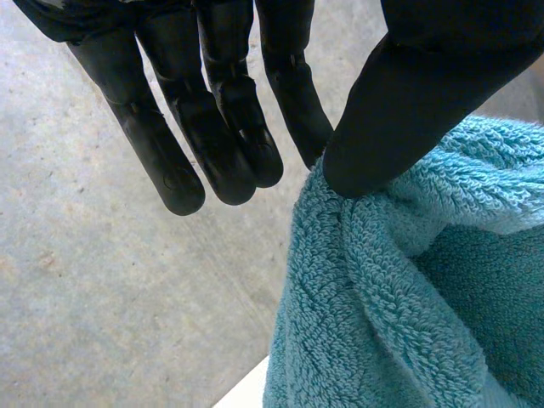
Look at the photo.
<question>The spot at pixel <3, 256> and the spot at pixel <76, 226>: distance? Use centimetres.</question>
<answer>12.1 centimetres</answer>
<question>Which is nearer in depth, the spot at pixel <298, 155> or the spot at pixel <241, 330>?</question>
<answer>the spot at pixel <241, 330></answer>
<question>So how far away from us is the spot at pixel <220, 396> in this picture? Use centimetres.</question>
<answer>65.9 centimetres</answer>
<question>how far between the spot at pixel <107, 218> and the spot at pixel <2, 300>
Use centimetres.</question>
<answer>21.1 centimetres</answer>
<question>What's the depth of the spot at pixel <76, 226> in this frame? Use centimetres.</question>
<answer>62.0 centimetres</answer>
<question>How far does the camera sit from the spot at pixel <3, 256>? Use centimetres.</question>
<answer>57.4 centimetres</answer>
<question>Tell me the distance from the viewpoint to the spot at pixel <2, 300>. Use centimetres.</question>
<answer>56.4 centimetres</answer>
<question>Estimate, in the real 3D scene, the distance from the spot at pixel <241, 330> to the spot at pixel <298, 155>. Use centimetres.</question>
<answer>41.7 centimetres</answer>
